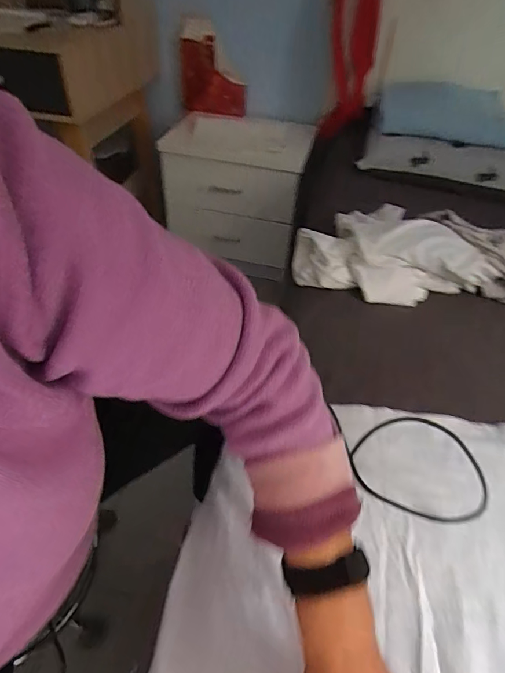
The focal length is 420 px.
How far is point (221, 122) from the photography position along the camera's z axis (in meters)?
1.425

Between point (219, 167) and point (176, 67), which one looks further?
point (176, 67)

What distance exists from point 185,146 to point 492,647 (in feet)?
4.557

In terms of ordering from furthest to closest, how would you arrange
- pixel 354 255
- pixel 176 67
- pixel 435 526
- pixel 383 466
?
pixel 176 67 → pixel 354 255 → pixel 383 466 → pixel 435 526

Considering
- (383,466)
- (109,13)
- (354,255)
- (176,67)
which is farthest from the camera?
(176,67)

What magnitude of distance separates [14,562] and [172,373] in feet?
0.485

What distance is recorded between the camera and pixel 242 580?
1.416 ft

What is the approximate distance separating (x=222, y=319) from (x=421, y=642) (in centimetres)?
36.3

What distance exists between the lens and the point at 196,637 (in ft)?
1.325

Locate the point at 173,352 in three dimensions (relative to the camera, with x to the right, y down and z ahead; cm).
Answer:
(-4.6, 0.9, 24.4)

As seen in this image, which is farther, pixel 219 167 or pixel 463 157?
pixel 219 167

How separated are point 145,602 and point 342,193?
1.256 metres

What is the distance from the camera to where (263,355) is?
28.8 cm

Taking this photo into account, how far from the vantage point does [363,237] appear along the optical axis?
0.782m

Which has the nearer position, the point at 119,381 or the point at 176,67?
the point at 119,381

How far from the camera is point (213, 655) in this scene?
15.36 inches

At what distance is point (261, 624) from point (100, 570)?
64.3cm

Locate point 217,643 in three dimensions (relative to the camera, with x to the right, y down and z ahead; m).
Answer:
(-0.033, 0.292, 0.397)

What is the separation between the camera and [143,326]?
0.734ft

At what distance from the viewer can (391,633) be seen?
15.92 inches

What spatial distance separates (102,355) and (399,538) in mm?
405

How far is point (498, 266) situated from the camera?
0.737 meters

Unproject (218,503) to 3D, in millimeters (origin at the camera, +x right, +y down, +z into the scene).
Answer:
(-41, 199, 500)
